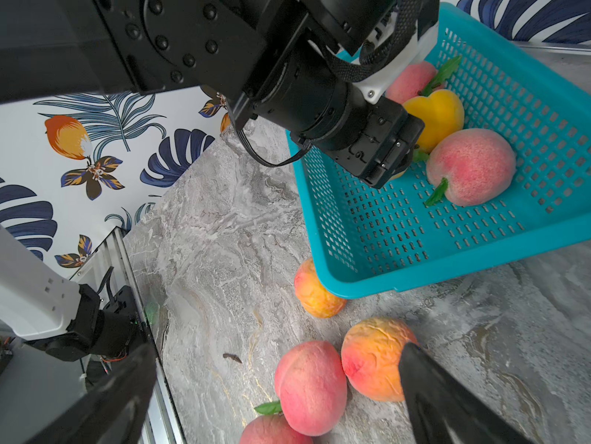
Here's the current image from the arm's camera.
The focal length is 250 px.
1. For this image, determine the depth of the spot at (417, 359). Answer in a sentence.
I'd estimate 0.089 meters.
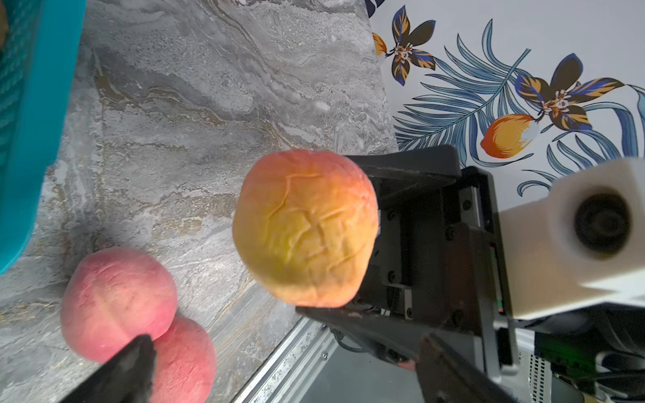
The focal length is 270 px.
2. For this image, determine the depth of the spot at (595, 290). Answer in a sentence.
I'd estimate 0.133 meters.
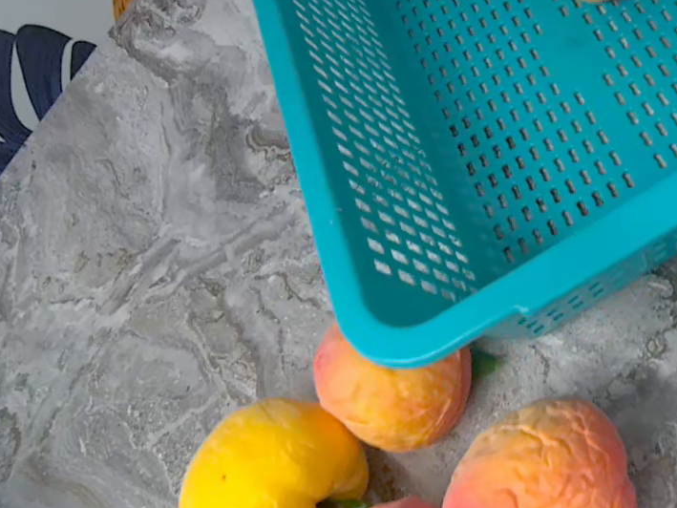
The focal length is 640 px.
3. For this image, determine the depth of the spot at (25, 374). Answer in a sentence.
I'd estimate 0.527 meters.
